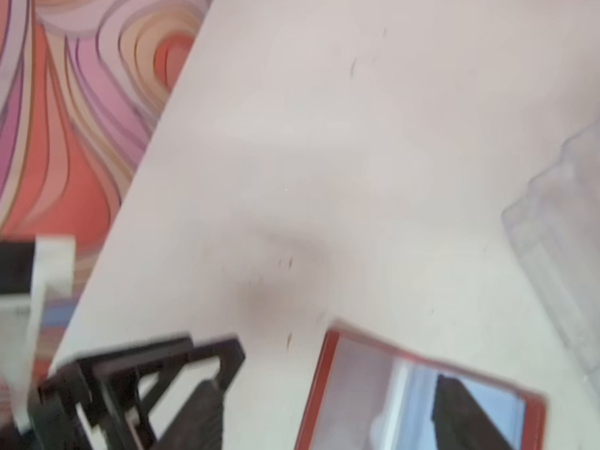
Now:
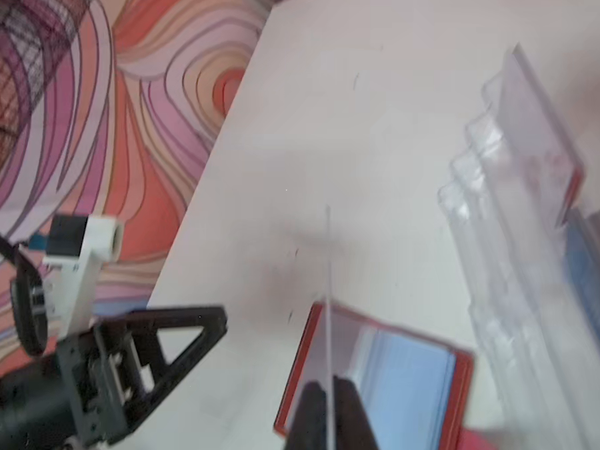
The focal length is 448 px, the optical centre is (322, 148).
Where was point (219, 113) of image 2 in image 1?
[162, 85]
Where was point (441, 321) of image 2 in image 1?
[497, 358]
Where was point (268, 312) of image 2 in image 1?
[255, 331]
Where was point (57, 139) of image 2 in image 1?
out of view
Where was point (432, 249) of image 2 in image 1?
[475, 271]
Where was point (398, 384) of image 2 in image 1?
hidden
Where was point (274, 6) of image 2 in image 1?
out of view
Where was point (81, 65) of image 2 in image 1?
out of view
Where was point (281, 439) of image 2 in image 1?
out of view
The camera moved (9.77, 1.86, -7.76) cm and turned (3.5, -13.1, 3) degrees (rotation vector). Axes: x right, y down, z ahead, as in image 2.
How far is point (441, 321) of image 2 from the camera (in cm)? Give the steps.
In image 1: (497, 358)
Lens distortion: small, but non-square pixels can throw off triangulation
Estimated depth ≈ 33.1 cm
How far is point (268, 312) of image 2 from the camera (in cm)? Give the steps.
In image 1: (255, 331)
Lens distortion: small, but non-square pixels can throw off triangulation
Estimated depth ≈ 47.2 cm
